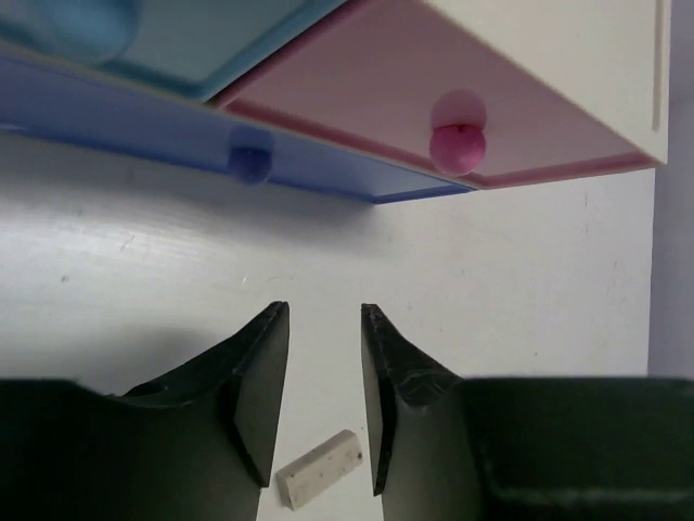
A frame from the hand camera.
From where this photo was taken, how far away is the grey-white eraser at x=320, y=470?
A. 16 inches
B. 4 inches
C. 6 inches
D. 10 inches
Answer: D. 10 inches
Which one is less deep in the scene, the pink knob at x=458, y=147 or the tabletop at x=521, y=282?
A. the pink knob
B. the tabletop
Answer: A. the pink knob
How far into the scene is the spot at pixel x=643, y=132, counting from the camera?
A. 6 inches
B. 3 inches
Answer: A. 6 inches
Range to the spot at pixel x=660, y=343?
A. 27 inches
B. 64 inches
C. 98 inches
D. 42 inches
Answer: A. 27 inches
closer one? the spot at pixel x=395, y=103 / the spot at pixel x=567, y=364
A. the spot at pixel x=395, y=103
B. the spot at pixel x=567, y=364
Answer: A. the spot at pixel x=395, y=103
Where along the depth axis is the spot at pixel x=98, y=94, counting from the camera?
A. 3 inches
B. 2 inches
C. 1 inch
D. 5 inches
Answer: D. 5 inches
